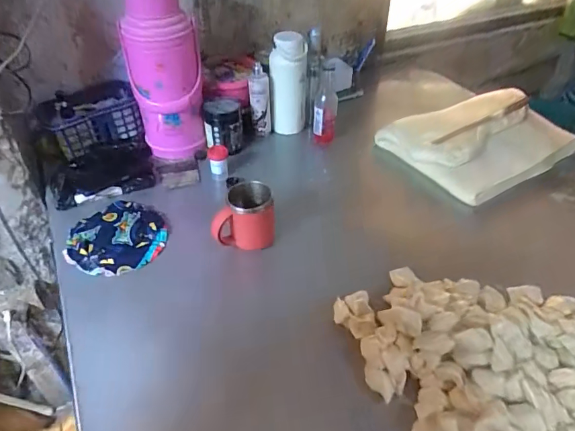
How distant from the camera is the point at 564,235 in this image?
3.011ft

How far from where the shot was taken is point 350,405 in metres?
0.668

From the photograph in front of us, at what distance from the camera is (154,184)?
96.0cm

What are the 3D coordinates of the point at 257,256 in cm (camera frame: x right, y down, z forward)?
(-5.6, 7.6, 80.3)

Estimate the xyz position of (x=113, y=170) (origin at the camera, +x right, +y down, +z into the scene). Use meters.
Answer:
(-0.429, -0.110, 1.045)

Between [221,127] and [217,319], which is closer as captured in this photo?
[217,319]

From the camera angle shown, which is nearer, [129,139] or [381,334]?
[381,334]

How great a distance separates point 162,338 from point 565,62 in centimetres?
218.6

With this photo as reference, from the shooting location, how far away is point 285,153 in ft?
3.610

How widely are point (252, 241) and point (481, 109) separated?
28.74 inches

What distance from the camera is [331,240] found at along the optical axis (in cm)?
79.8

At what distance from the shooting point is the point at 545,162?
105.0 centimetres

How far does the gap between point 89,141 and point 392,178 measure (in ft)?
2.376

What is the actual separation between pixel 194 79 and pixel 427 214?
0.588 metres

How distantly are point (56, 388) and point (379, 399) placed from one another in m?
1.183

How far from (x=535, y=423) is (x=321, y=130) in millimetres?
779

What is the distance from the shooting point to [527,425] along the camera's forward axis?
1.679 ft

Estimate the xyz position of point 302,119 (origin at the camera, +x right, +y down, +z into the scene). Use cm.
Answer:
(3.8, -24.5, 110.4)

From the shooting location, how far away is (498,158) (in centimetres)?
101.1

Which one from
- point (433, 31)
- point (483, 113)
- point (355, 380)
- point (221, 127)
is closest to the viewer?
point (355, 380)

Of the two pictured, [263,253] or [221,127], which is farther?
[221,127]

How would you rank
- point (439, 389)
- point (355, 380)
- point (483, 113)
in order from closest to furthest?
point (439, 389) < point (355, 380) < point (483, 113)

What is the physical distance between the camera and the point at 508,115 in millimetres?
1125
